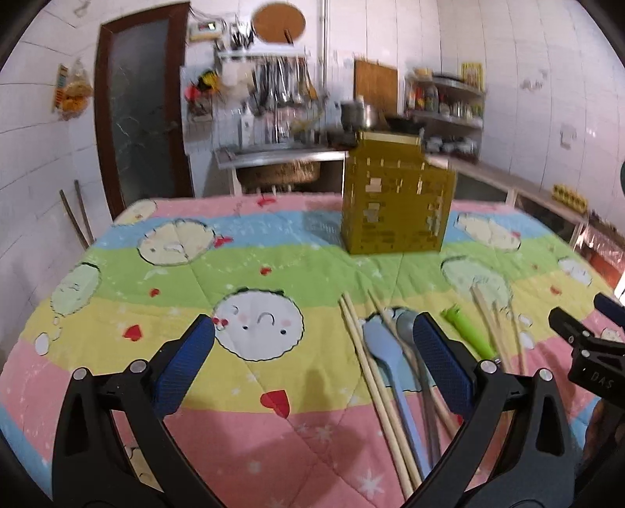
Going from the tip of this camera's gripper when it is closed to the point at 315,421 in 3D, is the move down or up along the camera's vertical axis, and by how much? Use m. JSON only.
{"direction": "down", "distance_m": 0.090}

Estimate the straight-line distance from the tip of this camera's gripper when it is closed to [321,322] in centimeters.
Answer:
10.8

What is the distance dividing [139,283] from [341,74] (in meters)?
1.813

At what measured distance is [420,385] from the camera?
162 mm

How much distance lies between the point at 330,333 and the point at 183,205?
16.91 inches

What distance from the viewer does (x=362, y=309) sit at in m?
0.245

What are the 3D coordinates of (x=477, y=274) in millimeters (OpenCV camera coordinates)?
(236, 37, 287)

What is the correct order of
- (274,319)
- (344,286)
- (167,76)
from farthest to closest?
(167,76) > (344,286) > (274,319)

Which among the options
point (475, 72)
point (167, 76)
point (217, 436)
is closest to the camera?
point (217, 436)

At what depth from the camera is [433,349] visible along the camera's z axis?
85 mm

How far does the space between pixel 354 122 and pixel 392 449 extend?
4.883 feet

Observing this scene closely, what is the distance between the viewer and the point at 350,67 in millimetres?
1411

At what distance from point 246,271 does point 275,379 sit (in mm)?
152

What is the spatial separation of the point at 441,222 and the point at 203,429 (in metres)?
0.376

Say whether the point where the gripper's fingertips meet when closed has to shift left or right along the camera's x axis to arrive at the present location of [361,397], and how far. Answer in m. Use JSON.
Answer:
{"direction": "right", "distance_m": 0.038}

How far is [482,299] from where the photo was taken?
0.245 meters

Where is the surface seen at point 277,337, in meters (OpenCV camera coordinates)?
(-0.033, 0.082, 0.213)

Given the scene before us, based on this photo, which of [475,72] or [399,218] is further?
[475,72]

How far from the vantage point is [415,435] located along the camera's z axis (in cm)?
12.3

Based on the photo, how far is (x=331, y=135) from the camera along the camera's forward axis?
1427 mm

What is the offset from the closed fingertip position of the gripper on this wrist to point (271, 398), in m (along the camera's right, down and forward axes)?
(-0.031, 0.080, 0.027)

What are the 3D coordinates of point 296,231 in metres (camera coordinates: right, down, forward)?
(-0.026, -0.028, 0.381)

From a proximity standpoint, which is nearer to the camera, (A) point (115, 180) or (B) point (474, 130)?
(A) point (115, 180)

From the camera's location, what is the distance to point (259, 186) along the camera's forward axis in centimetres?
114.5

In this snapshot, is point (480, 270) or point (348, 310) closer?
point (348, 310)

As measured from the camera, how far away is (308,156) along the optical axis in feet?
3.488

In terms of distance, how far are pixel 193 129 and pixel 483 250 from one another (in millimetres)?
1569
